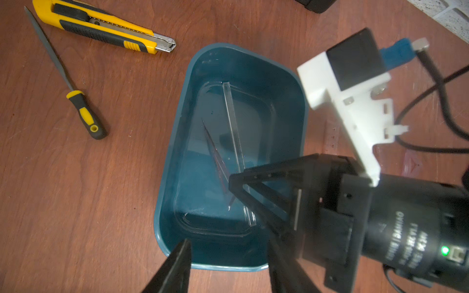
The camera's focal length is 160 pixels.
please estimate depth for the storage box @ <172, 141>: 178 millimeters
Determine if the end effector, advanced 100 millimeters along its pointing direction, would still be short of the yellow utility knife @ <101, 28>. yep
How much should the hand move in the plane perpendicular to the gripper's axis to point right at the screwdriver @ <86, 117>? left by 180 millimeters, up by 29 millimeters
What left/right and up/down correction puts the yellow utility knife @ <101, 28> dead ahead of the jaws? left by 167 millimeters, up by 122 millimeters
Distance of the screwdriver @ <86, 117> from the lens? 202 millimeters
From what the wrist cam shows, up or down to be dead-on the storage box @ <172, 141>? up
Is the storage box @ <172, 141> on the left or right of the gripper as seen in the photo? left
